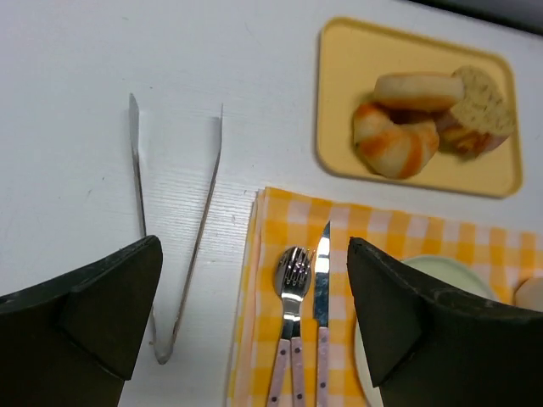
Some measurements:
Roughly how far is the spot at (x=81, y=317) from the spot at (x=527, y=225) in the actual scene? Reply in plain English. Measured in 3D, the distance from the spot at (x=81, y=317) to the spot at (x=527, y=225) is 56.0 cm.
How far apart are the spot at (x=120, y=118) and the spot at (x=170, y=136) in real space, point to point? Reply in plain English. In the real scene, the spot at (x=120, y=118) and the spot at (x=170, y=136) are separated by 5.8 cm, point to point.
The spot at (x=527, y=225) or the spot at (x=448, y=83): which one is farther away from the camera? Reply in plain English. Of the spot at (x=527, y=225) and the spot at (x=448, y=83), the camera is farther from the spot at (x=527, y=225).
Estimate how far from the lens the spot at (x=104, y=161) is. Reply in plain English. From the lens, the spot at (x=104, y=161) is about 35.6 cm away.
